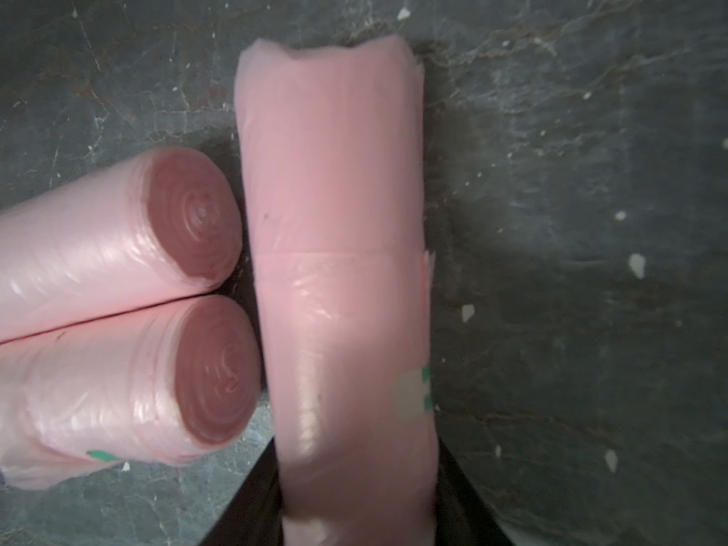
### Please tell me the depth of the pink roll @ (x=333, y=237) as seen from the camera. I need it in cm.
7.2 cm.

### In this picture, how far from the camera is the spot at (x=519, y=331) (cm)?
10.0 cm.

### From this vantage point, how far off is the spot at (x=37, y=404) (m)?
0.104 m.

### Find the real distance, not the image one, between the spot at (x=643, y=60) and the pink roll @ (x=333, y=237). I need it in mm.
104 mm.

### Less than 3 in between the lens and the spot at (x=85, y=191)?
No.

